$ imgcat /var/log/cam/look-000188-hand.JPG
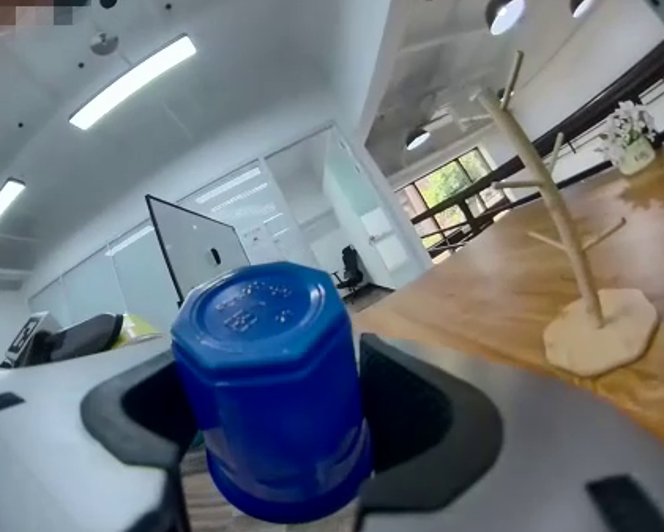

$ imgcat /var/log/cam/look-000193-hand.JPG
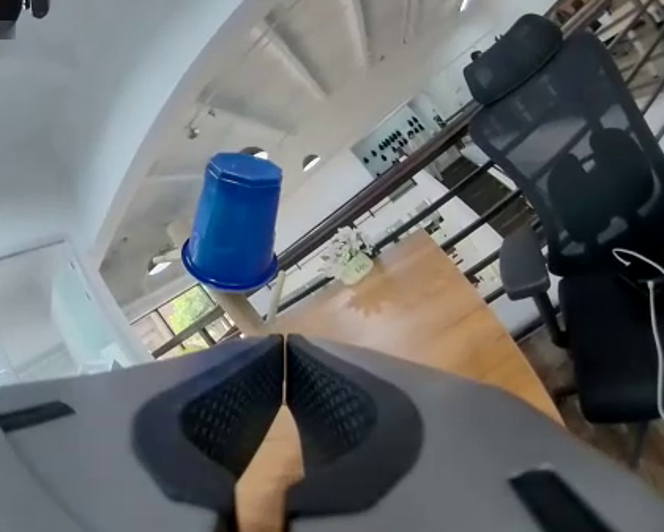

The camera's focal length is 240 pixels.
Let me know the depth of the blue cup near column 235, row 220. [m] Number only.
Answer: 0.13
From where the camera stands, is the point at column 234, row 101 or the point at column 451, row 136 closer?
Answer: point at column 451, row 136
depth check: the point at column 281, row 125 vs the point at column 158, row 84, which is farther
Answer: point at column 281, row 125
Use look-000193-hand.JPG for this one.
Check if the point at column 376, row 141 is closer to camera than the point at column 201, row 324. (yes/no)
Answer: No
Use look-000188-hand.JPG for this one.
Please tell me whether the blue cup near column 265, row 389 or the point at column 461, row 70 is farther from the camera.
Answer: point at column 461, row 70
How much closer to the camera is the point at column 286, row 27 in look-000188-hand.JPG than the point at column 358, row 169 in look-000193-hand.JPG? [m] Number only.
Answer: 4.60
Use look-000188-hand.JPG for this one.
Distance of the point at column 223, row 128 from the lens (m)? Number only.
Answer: 2.32
